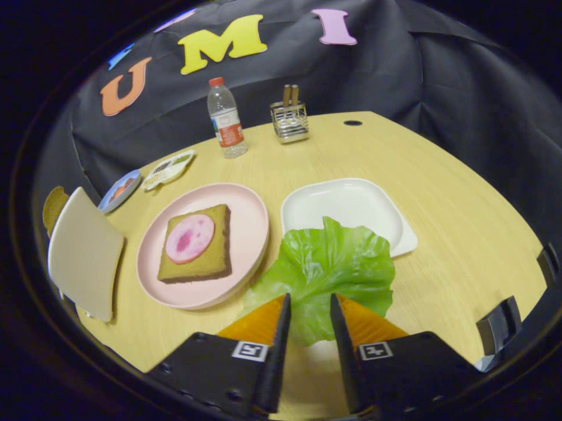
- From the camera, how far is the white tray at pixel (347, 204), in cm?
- 23.6 centimetres.
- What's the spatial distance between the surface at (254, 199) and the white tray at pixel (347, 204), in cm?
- 12.2 centimetres.
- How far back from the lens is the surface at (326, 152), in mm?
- 369 millimetres.
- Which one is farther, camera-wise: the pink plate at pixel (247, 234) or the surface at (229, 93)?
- The surface at (229, 93).
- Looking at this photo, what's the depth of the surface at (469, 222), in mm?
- 162 millimetres.
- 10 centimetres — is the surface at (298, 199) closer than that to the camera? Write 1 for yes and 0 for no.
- 0
